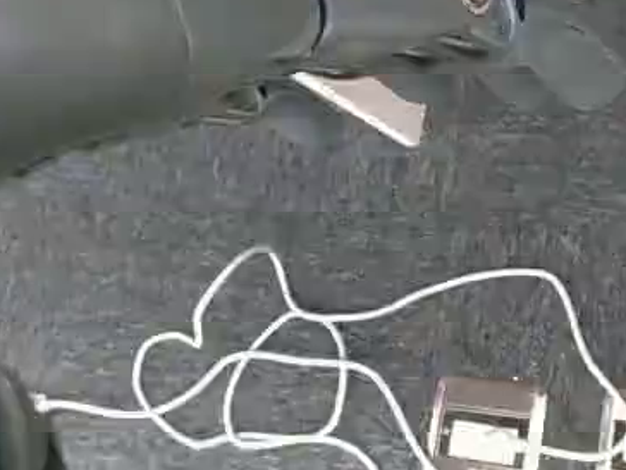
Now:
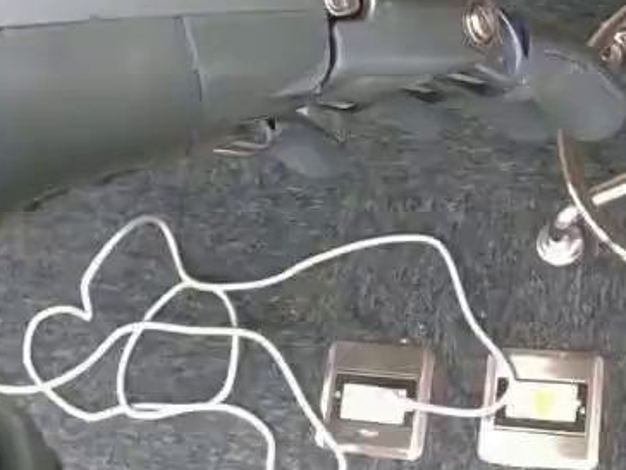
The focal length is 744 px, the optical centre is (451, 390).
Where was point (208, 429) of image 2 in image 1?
[314, 462]
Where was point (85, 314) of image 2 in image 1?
[194, 342]
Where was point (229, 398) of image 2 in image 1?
[335, 431]
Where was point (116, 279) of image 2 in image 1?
[225, 307]
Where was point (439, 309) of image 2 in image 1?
[553, 346]
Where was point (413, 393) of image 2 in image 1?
[525, 433]
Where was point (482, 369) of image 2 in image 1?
[598, 410]
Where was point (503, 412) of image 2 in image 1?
[619, 456]
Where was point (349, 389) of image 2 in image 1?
[458, 427]
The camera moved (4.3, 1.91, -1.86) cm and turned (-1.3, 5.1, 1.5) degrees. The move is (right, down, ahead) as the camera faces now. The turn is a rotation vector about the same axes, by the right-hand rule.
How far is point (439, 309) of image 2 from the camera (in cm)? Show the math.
In image 1: (553, 346)
Lens distortion: small
With the camera's turn undone = (553, 346) rotated by (1.3, -5.1, -1.5) degrees = (485, 328)
Disparity in x = 485 - 439 = 46 px
Pixels from centre = 485 - 451 = 34 px
Depth = (focal length * move right - pixels from centre * move ahead) / disparity = (744 * 4.3 - 34 * (-1.86)) / 46 = (3199.2 - (-63.24)) / 46 = 3262.44 / 46 = 70.9 cm
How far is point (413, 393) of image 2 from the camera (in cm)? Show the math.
In image 1: (525, 433)
Lens distortion: small
With the camera's turn undone = (525, 433) rotated by (1.3, -5.1, -1.5) degrees = (459, 415)
Disparity in x = 459 - 413 = 46 px
Pixels from centre = 459 - 451 = 8 px
Depth = (focal length * move right - pixels from centre * move ahead) / disparity = (744 * 4.3 - 8 * (-1.86)) / 46 = (3199.2 - (-14.88)) / 46 = 3214.08 / 46 = 69.9 cm
